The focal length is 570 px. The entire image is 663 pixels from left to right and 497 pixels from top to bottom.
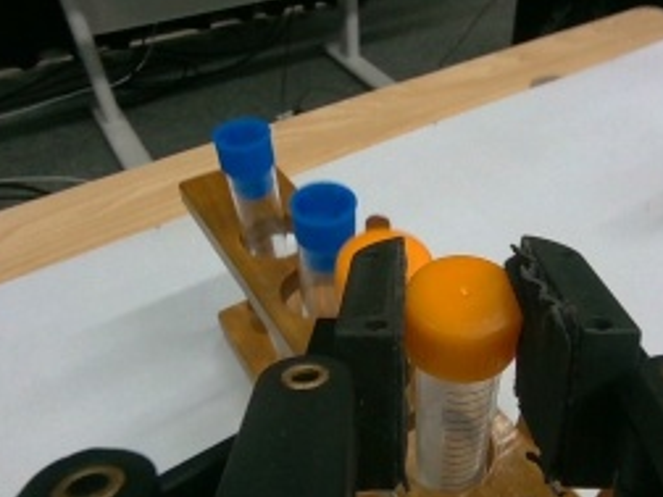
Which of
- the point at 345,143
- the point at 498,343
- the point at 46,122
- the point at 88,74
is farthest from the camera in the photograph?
the point at 46,122

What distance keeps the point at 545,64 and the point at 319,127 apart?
231mm

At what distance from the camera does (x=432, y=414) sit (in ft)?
0.30

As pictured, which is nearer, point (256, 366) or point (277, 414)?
point (277, 414)

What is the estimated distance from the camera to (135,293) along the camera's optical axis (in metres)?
0.29

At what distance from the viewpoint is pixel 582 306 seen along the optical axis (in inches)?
2.82

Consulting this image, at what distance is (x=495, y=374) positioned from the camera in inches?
3.34

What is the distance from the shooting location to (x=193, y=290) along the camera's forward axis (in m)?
0.29

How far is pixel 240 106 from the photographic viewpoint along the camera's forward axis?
5.534ft

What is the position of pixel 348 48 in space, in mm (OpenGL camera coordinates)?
(58, 616, -1786)

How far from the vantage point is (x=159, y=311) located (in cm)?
28.3

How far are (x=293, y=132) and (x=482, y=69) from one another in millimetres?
192

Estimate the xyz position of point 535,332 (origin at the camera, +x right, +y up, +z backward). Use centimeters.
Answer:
(2.9, -1.2, -7.9)

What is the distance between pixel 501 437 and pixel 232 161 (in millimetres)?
102

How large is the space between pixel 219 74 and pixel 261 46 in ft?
0.77

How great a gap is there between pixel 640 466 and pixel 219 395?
0.669ft

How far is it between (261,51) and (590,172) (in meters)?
1.77

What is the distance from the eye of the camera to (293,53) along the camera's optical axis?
1937 millimetres

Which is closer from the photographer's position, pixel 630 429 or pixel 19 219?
pixel 630 429

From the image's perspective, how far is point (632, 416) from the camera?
65 millimetres

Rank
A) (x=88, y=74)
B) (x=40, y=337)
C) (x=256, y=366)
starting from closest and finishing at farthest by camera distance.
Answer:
(x=256, y=366), (x=40, y=337), (x=88, y=74)

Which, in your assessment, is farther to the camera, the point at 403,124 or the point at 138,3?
the point at 138,3

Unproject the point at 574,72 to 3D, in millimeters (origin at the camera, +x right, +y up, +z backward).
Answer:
(202, 147, -455)
